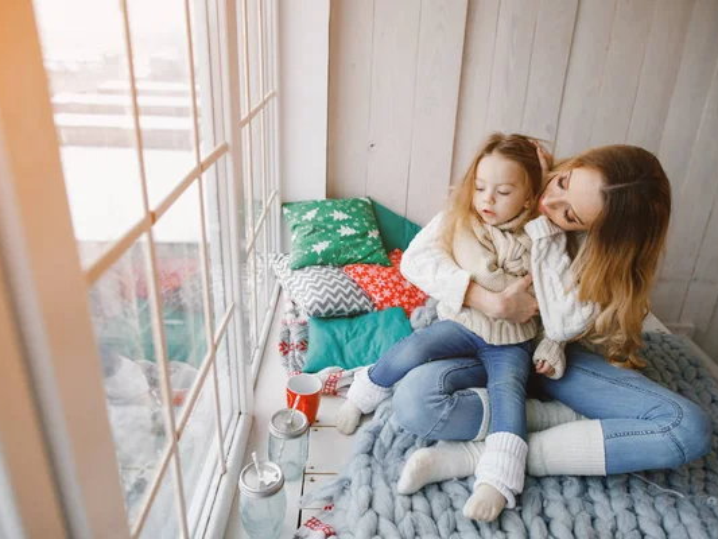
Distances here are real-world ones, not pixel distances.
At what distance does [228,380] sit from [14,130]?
1031 millimetres

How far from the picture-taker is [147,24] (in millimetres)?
793

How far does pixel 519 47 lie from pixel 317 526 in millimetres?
1659

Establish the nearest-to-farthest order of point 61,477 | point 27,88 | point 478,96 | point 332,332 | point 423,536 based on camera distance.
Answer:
point 27,88 → point 61,477 → point 423,536 → point 332,332 → point 478,96

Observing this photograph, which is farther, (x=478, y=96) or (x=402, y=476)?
(x=478, y=96)

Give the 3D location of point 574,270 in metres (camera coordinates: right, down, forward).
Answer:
(0.48, 0.00, 1.27)

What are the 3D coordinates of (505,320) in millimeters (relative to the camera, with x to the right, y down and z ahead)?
(349, 120, 1352)

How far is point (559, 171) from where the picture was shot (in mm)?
1239

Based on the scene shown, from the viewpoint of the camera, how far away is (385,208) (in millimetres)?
2234

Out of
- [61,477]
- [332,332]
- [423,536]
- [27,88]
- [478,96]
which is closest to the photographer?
[27,88]

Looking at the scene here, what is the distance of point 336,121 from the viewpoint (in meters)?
2.14

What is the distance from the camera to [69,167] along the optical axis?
605 millimetres

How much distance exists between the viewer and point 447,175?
2184 mm

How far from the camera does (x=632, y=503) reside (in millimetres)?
1239

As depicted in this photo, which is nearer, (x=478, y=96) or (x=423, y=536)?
(x=423, y=536)

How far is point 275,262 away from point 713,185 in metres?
1.65

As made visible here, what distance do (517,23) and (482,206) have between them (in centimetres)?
101

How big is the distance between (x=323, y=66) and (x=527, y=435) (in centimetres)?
139

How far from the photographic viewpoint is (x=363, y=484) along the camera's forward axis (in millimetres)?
1234

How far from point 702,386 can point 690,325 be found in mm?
805

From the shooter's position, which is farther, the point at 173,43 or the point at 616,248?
the point at 616,248

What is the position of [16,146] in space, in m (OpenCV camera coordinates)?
(-0.25, -0.09, 0.42)

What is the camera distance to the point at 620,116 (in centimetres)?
207
